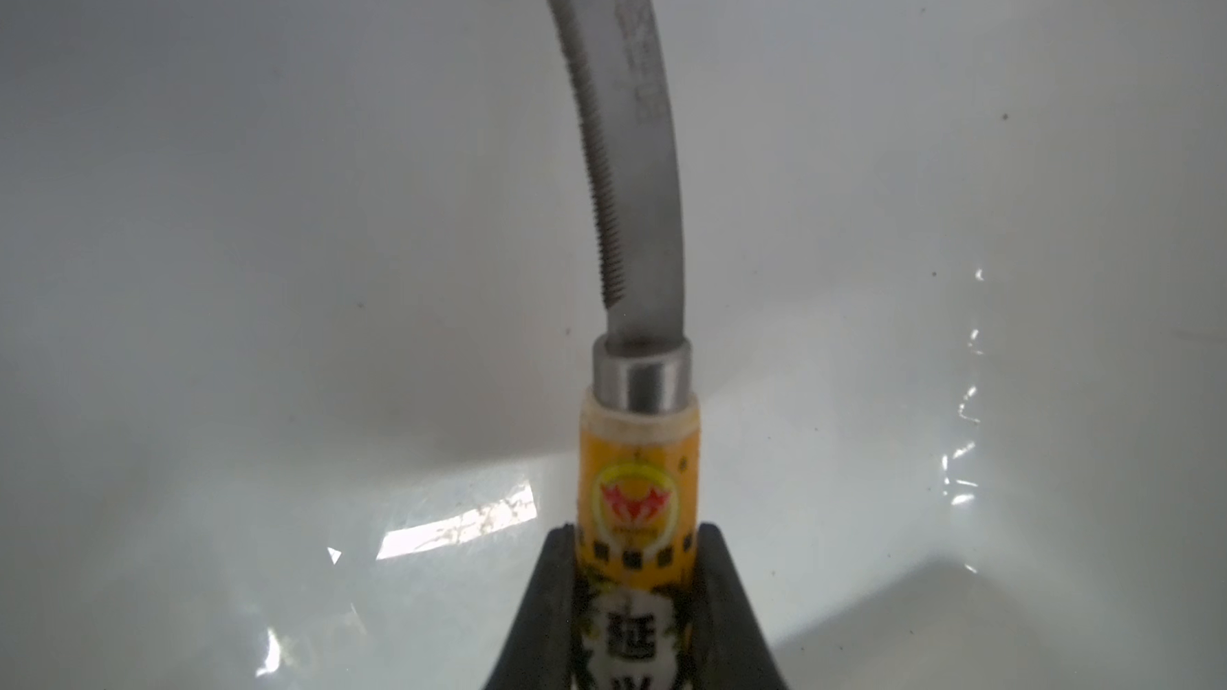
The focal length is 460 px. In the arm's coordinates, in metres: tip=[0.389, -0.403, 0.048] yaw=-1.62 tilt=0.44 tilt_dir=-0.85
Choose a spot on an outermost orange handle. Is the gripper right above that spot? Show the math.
Outermost orange handle: pixel (630, 651)
Going straight down, the gripper lands at: (584, 478)
Gap right in the picture ~ -0.007 m (as if seen from straight overhead; perspective puts the point's pixel right of the landing spot)
Gap up in the picture ~ 0.007 m (as if seen from straight overhead; perspective puts the point's pixel below the landing spot)
Picture right, in the arm's axes = (cos(yaw), sin(yaw)) = (cos(-1.62), sin(-1.62)) = (-0.049, -0.999)
Picture up, in the arm's axes = (-sin(yaw), cos(yaw)) = (0.999, -0.049)
Move = gap right * picture right + gap up * picture up = -0.007 * (-0.049, -0.999) + 0.007 * (0.999, -0.049) = (0.007, 0.007) m
New position = tip + move = (0.389, -0.403) + (0.007, 0.007) = (0.396, -0.396) m
Distance to move = sqrt(0.007**2 + 0.007**2) = 0.010 m
Lined up (within 0.02 m)? 0.010 < 0.02, so yes
